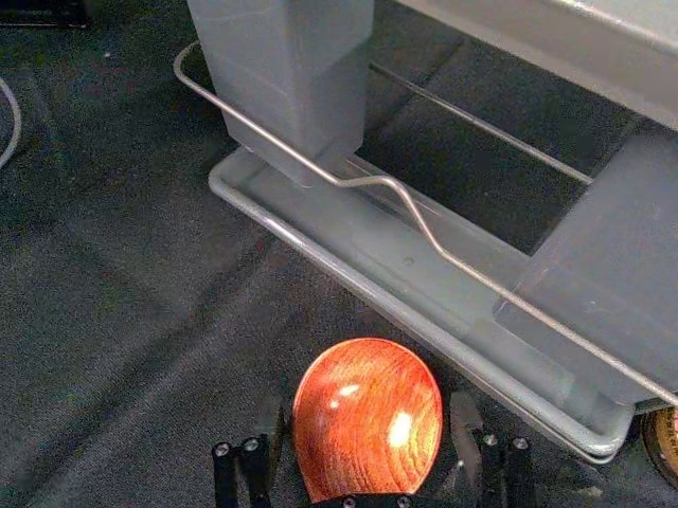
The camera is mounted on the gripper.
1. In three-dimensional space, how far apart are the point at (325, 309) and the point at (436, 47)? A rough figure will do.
23 cm
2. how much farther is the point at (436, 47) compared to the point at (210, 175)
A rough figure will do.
9 cm
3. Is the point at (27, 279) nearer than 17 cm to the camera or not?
No
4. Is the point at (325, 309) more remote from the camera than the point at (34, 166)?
No
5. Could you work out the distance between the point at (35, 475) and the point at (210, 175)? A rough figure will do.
16 cm
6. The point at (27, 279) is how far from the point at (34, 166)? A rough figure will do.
8 cm
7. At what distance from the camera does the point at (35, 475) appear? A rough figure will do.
18 cm
